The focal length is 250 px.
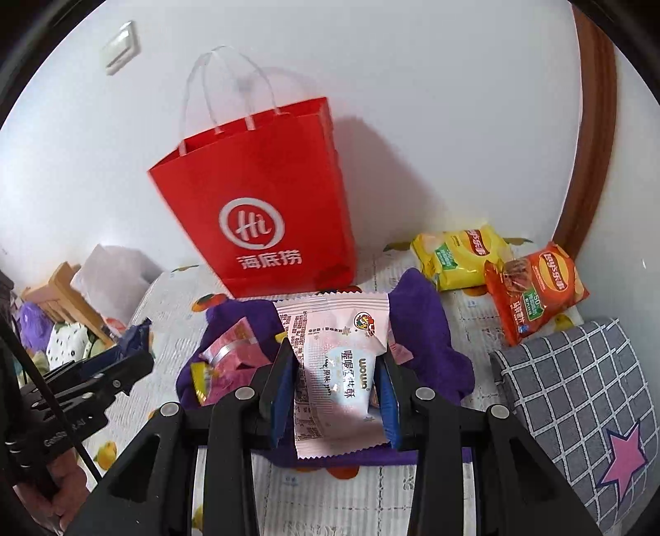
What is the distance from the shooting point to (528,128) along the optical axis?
0.27 metres

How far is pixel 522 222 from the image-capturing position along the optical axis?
40.7cm

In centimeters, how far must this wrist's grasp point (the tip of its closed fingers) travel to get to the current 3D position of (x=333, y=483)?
19.6

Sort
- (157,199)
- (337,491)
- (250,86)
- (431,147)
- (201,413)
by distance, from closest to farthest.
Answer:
1. (201,413)
2. (337,491)
3. (250,86)
4. (431,147)
5. (157,199)

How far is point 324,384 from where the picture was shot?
95 millimetres

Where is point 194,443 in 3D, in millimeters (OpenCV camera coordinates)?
(-46, 53, 61)

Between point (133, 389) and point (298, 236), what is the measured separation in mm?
402

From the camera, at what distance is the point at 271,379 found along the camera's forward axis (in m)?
0.08

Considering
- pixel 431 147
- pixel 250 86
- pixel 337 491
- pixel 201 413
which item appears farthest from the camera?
pixel 431 147

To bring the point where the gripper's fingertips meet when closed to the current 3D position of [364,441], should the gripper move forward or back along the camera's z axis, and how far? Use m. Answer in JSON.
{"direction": "back", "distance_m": 0.037}

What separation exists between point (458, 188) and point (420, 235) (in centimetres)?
11.2

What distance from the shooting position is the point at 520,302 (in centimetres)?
27.4

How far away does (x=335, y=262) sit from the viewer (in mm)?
357

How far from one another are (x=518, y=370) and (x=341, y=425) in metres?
0.25

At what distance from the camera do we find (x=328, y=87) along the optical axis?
27.5 cm

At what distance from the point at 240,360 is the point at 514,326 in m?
0.36

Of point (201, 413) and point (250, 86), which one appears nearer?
point (201, 413)

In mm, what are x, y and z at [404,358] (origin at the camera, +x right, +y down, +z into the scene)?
(84, 94, 291)

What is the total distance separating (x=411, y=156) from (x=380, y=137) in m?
0.06

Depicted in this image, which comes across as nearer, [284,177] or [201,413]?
[201,413]

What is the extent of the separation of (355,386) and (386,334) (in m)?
0.03

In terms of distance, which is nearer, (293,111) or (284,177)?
(284,177)

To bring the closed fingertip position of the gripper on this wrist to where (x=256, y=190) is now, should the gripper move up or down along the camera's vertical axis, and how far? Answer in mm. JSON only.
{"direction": "up", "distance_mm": 139}

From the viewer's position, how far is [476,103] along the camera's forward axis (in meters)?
0.27

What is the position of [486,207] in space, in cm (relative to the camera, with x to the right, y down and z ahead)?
(27.8, -13.7, 39.6)

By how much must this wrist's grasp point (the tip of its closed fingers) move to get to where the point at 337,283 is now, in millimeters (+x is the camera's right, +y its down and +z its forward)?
(2, -32, 268)

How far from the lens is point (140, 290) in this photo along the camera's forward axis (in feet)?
1.68
